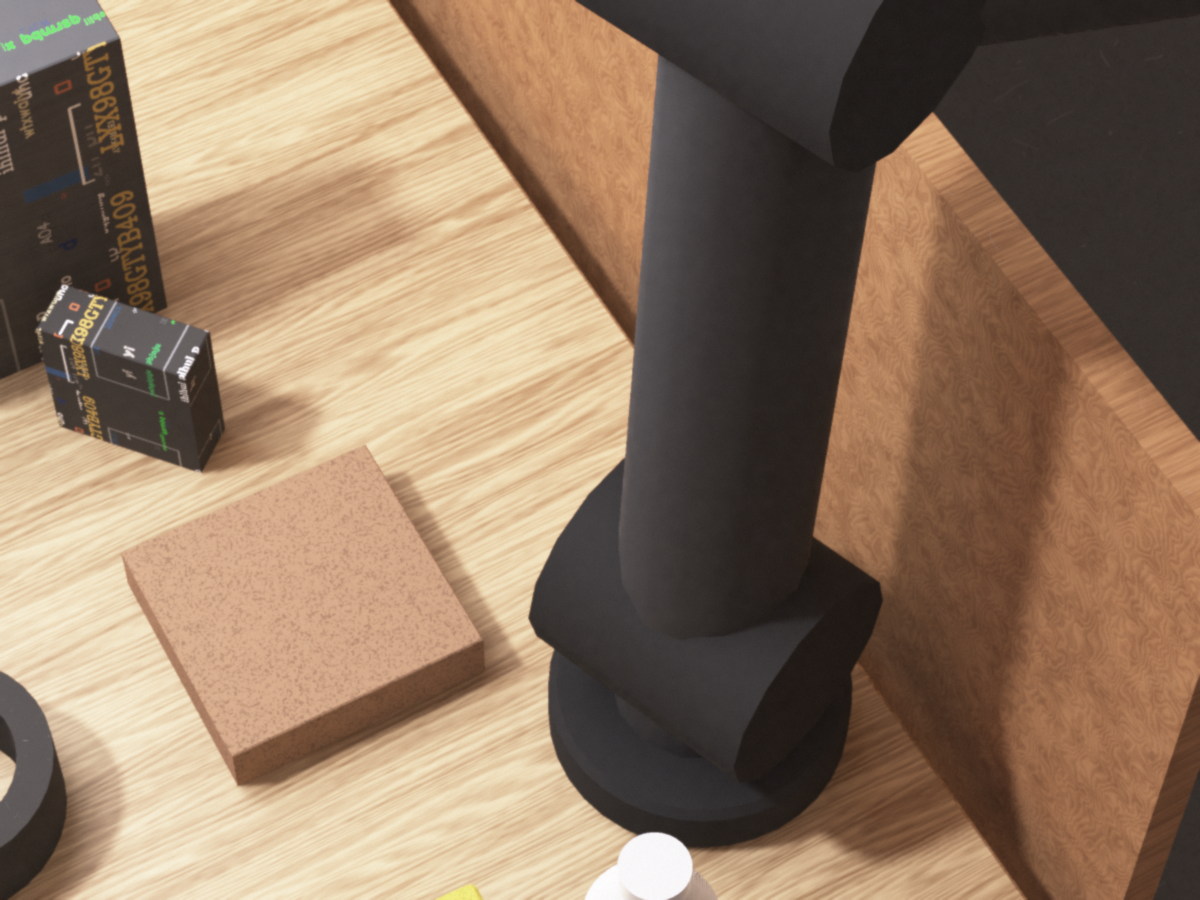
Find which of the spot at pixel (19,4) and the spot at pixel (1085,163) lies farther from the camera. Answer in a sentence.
I'd go with the spot at pixel (1085,163).

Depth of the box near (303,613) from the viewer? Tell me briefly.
1.54 metres or so.

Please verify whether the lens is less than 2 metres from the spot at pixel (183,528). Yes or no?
yes

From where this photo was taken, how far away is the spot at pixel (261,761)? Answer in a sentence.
The spot at pixel (261,761) sits about 1.51 metres away.

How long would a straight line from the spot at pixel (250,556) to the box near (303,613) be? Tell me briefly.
approx 0.04 metres

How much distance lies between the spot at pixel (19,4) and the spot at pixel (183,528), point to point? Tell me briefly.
Roughly 0.26 metres.

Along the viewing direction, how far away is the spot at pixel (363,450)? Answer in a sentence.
It's 1.59 metres away.

